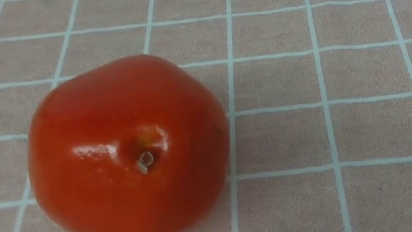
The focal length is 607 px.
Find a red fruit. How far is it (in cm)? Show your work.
Pixel: (128, 153)
Opposite edges: (37, 200), (222, 107)
Span in the image = sqrt((222 - 37)^2 + (200 - 107)^2) = 207 px
Actual span ≈ 7.7 cm
Depth = focal length * actual span / span in the image = 607 * 7.7 / 207 = 22.6 cm
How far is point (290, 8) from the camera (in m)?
0.364
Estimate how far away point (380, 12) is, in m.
0.354
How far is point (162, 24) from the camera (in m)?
0.362
